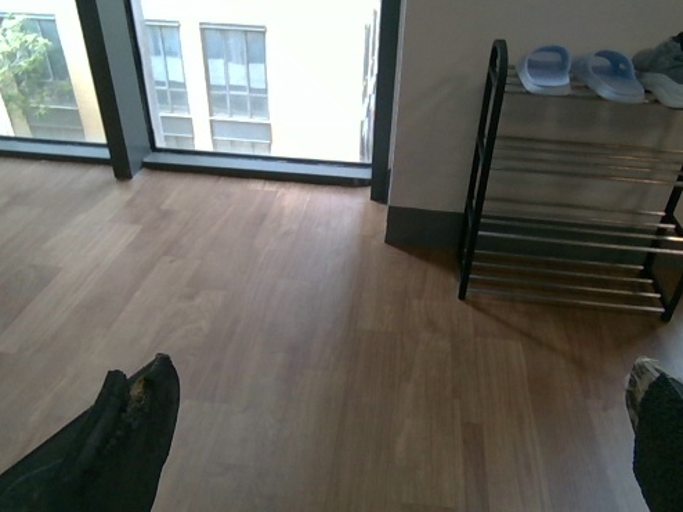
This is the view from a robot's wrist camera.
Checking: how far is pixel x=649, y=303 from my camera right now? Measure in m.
Approx. 1.229 m
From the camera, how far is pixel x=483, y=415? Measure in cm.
Approx. 96.2 cm
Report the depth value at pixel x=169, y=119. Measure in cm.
Approx. 199.3 cm
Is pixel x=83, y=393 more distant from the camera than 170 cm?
No
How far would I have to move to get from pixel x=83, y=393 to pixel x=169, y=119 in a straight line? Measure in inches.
Approx. 49.1 in
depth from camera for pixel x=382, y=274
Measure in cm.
Approx. 132.2 cm
